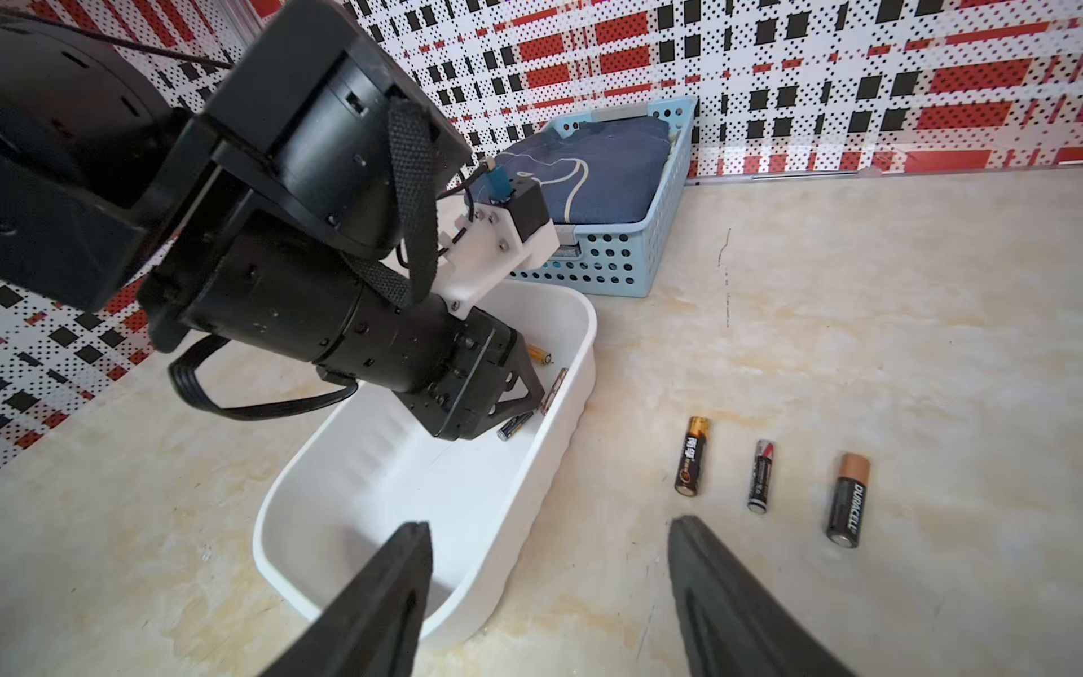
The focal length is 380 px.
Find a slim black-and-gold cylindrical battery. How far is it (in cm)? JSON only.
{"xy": [686, 485], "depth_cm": 23.8}
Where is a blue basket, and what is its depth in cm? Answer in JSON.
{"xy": [611, 266], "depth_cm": 36.5}
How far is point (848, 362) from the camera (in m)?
0.281
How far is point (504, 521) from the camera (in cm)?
19.9
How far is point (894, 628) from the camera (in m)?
0.181
